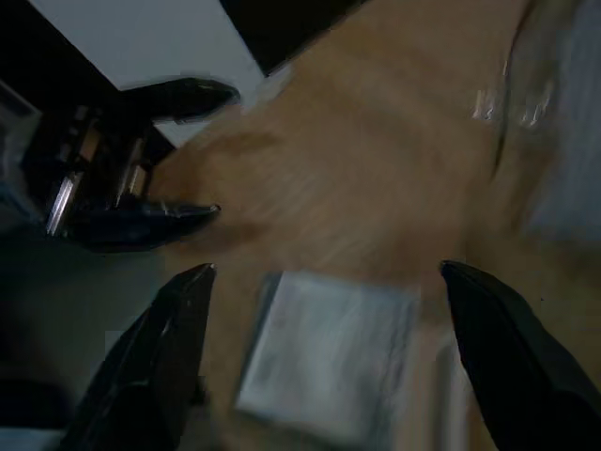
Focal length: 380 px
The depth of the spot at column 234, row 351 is 8.1 in.
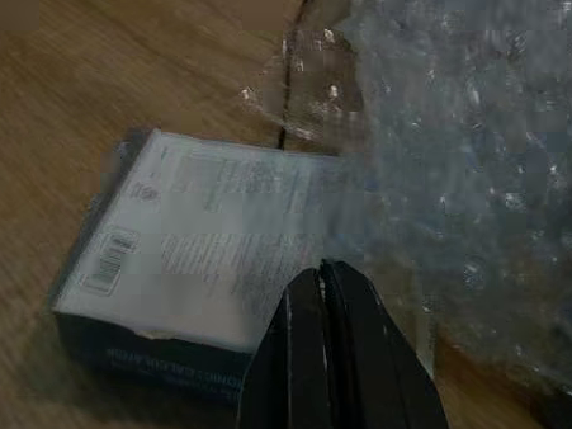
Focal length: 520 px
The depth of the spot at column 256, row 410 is 2.8 in.
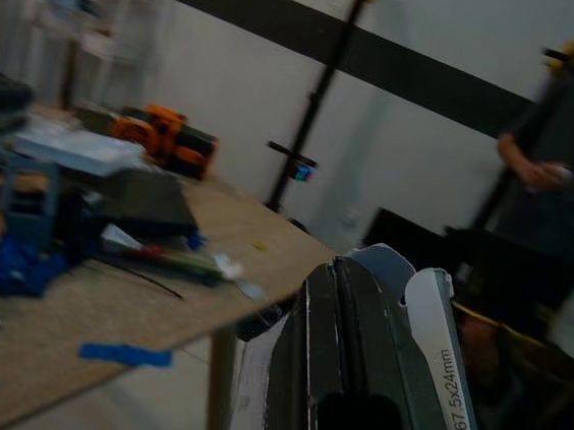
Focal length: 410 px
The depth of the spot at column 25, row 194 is 16.9 in.
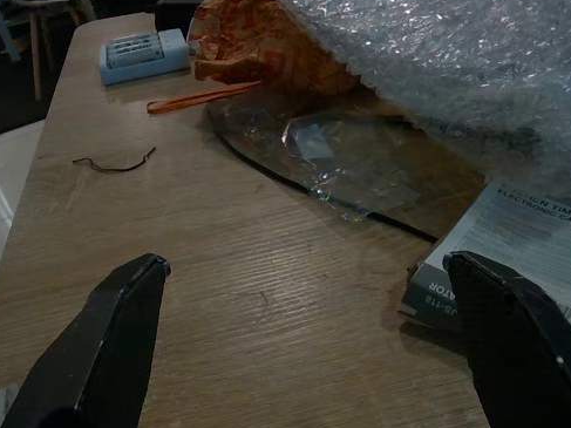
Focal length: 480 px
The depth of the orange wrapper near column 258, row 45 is 12.7 in.
